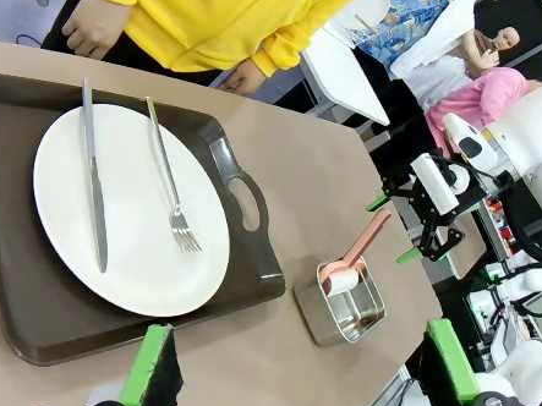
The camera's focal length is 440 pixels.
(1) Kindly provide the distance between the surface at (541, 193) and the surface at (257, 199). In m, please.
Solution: About 0.404 metres.
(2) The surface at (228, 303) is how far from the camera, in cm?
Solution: The depth is 52.2 centimetres.
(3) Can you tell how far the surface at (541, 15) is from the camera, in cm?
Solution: Estimated at 322.3 centimetres.
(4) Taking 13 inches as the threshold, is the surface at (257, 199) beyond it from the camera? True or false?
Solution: True
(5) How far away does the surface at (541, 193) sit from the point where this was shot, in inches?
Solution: Close to 20.6 inches.
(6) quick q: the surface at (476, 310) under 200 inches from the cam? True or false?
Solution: True
